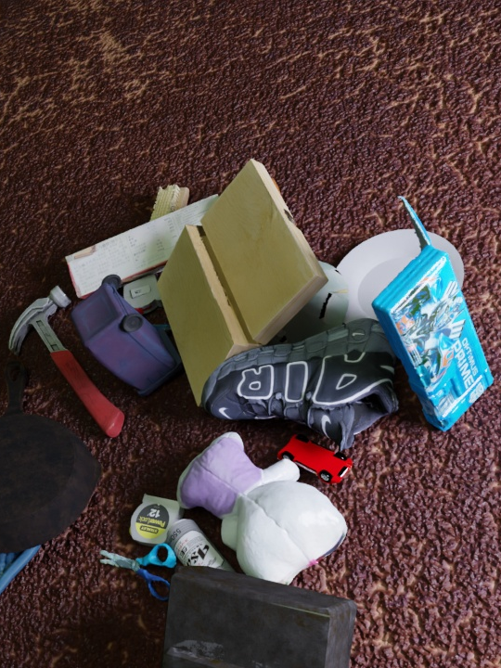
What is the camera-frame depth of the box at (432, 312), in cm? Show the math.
Opposite edges: (399, 197), (491, 383)
Real span parallel to the image plane ~ 23.1 cm
Span in the image = sqrt((491 - 399)**2 + (383 - 197)**2) = 208 px
Focal length ~ 850 px
Distance = focal length * real span / span in the image = 850 * 23.1 / 208 = 94.4 cm
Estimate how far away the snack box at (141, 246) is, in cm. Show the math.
Opposite edges: (65, 261), (218, 196)
Real span parallel to the image plane ~ 26.3 cm
Span in the image = sqrt((218 - 65)**2 + (261 - 196)**2) = 166 px
Distance = focal length * real span / span in the image = 850 * 26.3 / 166 = 134.7 cm
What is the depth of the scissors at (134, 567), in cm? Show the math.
Opposite edges: (100, 553), (167, 597)
Real span parallel to the image plane ~ 10.1 cm
Span in the image = sqrt((167 - 100)**2 + (597 - 553)**2) = 80 px
Distance = focal length * real span / span in the image = 850 * 10.1 / 80 = 107.3 cm
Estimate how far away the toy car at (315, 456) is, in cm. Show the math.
Opposite edges: (287, 443), (347, 474)
Real span parallel to the image plane ~ 8.3 cm
Span in the image = sqrt((347 - 287)**2 + (474 - 443)**2) = 68 px
Distance = focal length * real span / span in the image = 850 * 8.3 / 68 = 103.8 cm
